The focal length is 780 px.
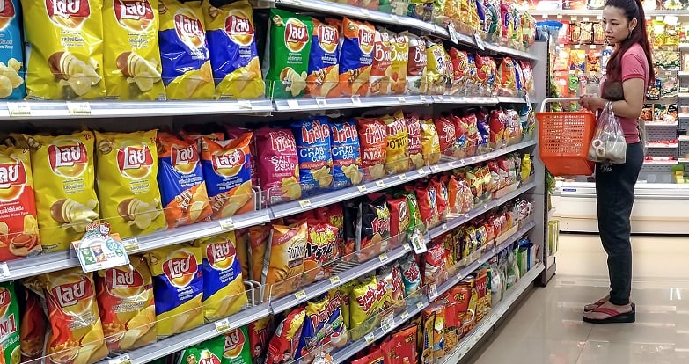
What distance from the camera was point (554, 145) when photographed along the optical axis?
4.68 m

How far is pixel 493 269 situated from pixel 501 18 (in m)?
1.62

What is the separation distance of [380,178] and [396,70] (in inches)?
18.6

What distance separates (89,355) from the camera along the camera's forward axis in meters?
2.00

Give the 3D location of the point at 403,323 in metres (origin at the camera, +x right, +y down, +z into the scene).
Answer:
(0.27, 0.65, 3.54)

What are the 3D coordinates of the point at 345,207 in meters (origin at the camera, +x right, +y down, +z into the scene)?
(0.00, 0.11, 3.17)

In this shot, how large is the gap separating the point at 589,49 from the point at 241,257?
24.5ft

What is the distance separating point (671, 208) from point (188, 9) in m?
7.36

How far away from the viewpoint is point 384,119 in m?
3.39

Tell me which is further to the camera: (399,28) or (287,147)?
(399,28)

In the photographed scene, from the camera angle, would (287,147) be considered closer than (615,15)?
Yes

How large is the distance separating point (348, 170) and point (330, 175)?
131mm

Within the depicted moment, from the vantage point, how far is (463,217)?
4.26 m

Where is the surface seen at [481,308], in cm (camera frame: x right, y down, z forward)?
(80, 73, 448)

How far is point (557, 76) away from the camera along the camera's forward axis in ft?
29.5

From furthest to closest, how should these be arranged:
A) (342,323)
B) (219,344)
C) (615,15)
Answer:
(615,15), (342,323), (219,344)

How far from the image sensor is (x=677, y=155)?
8.92 m

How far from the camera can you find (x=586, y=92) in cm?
542

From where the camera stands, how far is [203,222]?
236 cm

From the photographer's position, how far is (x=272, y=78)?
8.59 feet

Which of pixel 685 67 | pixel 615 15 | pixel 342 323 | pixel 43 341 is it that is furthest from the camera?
pixel 685 67

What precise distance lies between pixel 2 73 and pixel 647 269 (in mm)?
6070

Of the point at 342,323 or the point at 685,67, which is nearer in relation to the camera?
the point at 342,323
